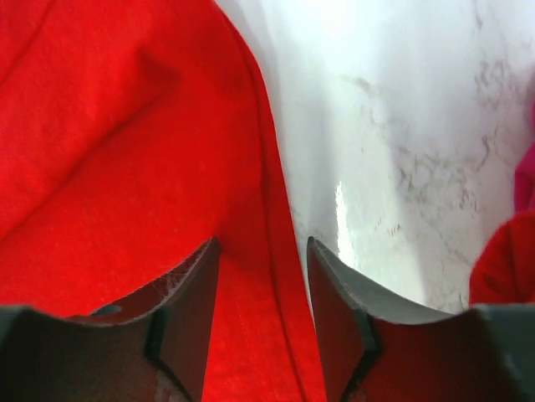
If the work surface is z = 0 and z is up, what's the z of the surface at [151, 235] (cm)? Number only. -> 0.0
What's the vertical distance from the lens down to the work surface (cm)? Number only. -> 14.5
